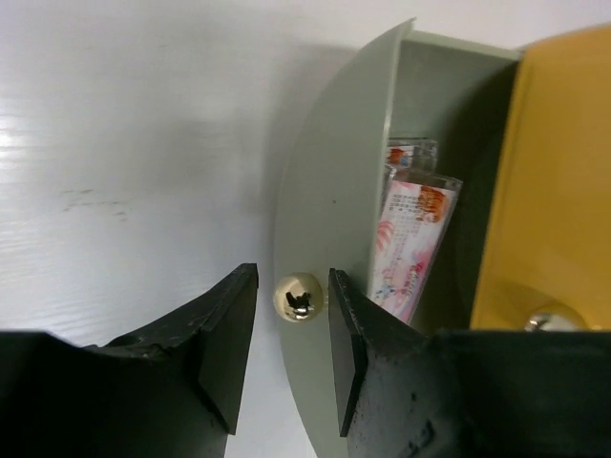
Is the surface at 54,86 at a shallower depth than the surface at 485,304?
Yep.

Give the 3D distance separating the surface at 269,369 and the surface at 485,304. [cm]
14.6 cm.

Compared to the surface at 548,213, how much farther from the lens is the surface at 269,369 in cm?
10.5 cm.

So how far away from us is the surface at 241,322 in this picture in cm?
12.0 cm.

I'd like the distance from the camera to the surface at 176,242. [cm]
19.3 cm.

